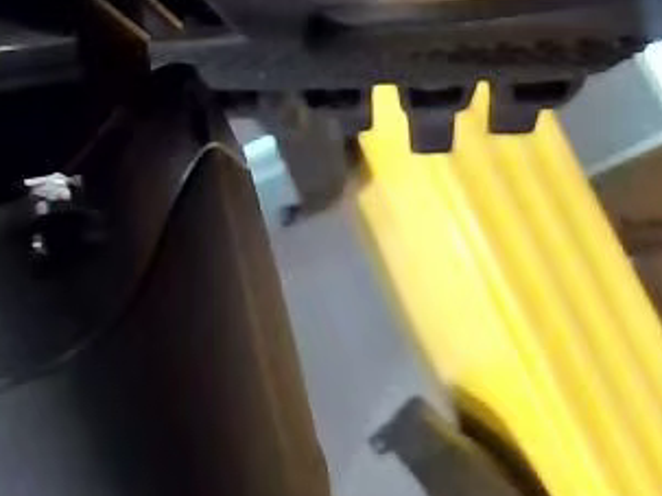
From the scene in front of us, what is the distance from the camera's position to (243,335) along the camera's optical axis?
0.075 meters

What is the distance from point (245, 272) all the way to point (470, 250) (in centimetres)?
15.7

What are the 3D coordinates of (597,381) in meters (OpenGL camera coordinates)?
(0.090, -0.044, -0.229)

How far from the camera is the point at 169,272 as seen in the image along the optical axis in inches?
2.51

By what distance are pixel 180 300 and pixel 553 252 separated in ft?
0.591

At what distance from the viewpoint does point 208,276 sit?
6.9 centimetres

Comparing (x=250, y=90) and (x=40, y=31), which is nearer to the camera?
(x=40, y=31)

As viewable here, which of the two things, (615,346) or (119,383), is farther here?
(615,346)

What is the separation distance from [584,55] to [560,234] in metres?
0.162

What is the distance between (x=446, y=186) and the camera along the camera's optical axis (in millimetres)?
217

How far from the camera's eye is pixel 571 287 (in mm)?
223

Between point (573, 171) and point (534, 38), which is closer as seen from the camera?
point (534, 38)

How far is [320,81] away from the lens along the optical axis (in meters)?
0.078

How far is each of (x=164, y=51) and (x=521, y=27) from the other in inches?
1.47

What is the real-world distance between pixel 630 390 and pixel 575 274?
4.4cm

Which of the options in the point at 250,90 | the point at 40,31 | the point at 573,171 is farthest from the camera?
the point at 573,171

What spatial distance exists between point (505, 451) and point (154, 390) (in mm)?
285

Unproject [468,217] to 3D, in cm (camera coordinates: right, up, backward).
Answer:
(4.5, 1.0, -21.8)

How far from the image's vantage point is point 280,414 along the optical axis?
8.1 cm

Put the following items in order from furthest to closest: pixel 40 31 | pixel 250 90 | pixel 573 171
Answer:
1. pixel 573 171
2. pixel 250 90
3. pixel 40 31

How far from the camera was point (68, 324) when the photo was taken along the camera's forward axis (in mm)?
57

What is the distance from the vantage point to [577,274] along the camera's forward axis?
22.3cm

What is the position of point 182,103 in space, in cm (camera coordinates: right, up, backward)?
(-1.6, 1.6, -7.0)
